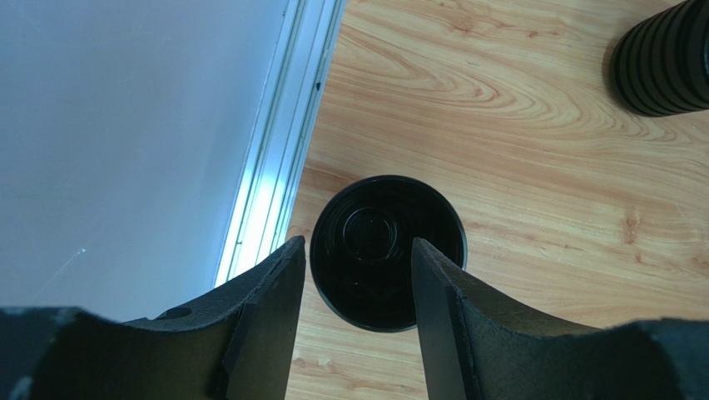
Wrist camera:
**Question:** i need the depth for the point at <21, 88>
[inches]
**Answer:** I'd estimate 4.1in.

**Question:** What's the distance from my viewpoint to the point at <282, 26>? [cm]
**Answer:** That's 36.0cm.

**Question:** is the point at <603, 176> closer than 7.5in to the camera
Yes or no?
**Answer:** No

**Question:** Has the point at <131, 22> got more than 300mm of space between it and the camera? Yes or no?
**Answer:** No

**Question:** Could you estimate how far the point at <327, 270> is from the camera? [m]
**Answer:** Roughly 0.226m.

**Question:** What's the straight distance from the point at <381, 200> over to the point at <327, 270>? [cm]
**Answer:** About 7.0cm apart.

